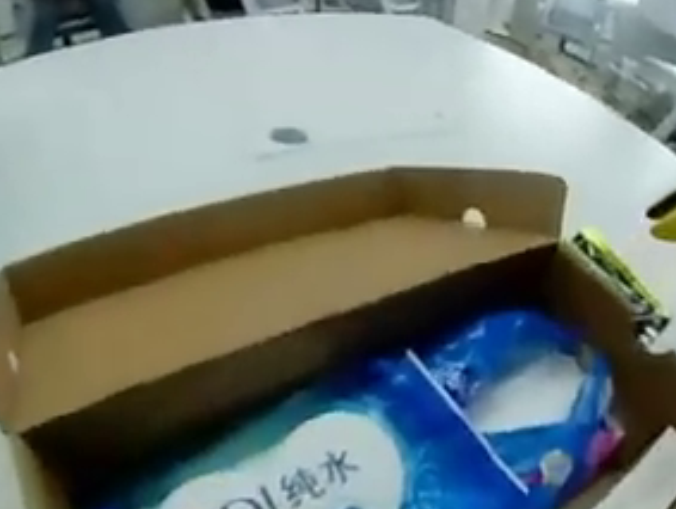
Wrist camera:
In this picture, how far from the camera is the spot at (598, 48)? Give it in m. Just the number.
3.891

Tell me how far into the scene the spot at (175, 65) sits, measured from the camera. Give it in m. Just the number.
0.706

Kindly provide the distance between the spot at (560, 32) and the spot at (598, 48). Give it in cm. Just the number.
39.4

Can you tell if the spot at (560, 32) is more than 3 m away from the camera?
Yes.

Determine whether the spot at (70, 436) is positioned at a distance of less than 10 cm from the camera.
No.

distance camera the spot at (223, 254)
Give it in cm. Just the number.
33.3

